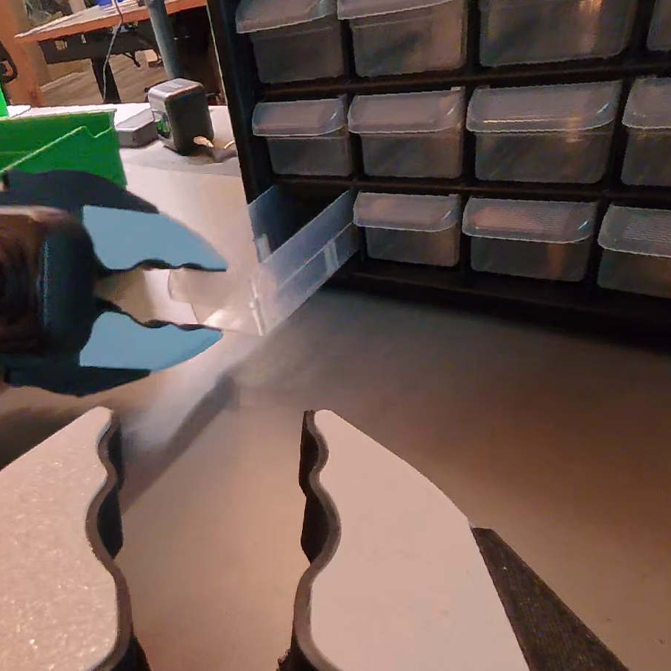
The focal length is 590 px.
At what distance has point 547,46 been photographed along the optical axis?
278 mm

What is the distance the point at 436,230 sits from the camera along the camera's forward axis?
1.077 ft

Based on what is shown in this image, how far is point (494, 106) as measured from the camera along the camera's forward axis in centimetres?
29.0

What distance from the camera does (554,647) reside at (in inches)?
2.95

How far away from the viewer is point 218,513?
0.795ft

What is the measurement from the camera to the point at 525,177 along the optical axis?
0.305m

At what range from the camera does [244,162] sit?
0.370m

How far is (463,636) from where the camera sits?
0.074 m

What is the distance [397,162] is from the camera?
0.337 meters
